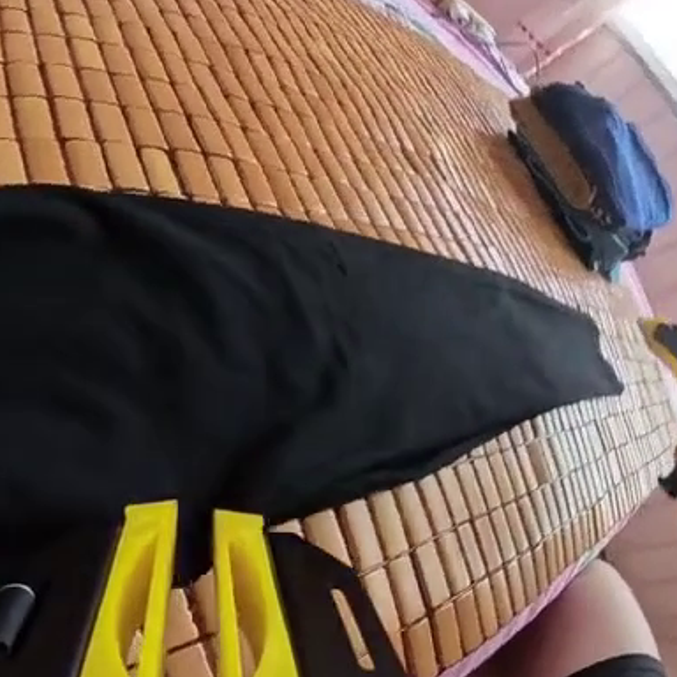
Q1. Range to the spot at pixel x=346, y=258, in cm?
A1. It's about 32cm away.

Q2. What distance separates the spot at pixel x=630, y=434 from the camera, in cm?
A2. About 63cm.

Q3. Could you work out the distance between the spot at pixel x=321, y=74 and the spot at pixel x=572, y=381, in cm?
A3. Just about 38cm.

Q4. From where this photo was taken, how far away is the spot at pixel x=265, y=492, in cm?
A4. Around 20cm.

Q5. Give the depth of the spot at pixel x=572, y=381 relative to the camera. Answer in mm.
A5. Estimated at 496mm.

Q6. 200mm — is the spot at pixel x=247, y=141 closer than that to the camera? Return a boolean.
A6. False

